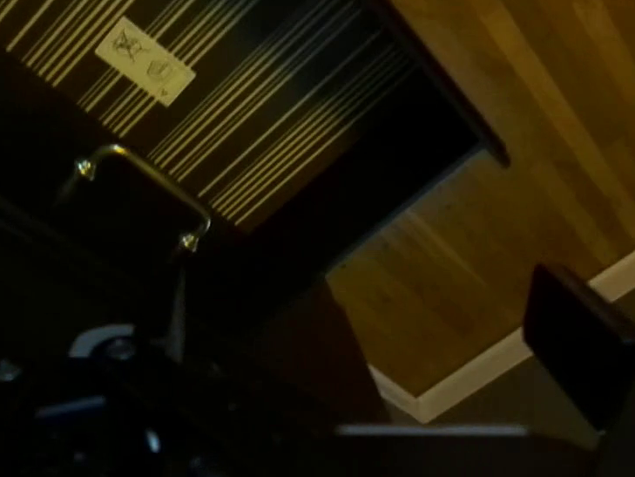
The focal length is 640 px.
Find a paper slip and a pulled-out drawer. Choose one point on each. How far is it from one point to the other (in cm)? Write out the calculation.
Paper slip: at (145, 62), depth ≈ 67.9 cm
Pulled-out drawer: at (279, 143), depth ≈ 76.0 cm
Gap across the image ≈ 16.7 cm
Depth gap = 76.0 − 67.9 = 8.1 cm
Total distance = √(gap across the image² + depth gap²) = √(16.7² + 8.1²) = 18.6 cm
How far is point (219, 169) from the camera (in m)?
0.769
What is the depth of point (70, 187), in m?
0.416
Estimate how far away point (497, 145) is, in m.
0.620
